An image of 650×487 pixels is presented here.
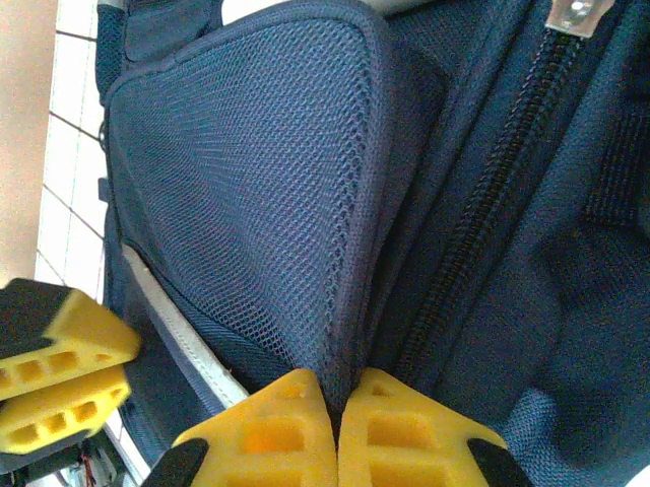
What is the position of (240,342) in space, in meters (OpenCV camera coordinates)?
(-0.024, 0.027, 0.115)

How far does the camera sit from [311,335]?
9.0 centimetres

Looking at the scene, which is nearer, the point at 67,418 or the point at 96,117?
the point at 67,418

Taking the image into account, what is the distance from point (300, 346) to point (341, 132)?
4.9cm

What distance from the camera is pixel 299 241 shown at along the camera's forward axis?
92 millimetres

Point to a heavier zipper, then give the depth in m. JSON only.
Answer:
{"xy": [477, 224], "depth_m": 0.099}

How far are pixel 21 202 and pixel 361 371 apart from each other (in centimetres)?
70.4

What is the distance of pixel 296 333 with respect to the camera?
94mm

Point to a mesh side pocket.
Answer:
(265, 172)

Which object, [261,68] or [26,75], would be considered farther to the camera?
[26,75]

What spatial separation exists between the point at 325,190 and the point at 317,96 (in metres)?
0.020

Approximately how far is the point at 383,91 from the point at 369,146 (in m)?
0.011

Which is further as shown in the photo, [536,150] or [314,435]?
[536,150]

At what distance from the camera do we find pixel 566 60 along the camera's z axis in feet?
0.285

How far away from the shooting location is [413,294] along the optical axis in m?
0.105

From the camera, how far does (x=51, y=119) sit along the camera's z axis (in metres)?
0.526

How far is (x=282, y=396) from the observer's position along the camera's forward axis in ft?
0.256

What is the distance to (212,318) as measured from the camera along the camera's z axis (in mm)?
126

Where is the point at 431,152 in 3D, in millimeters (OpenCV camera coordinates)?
(27, -24, 100)
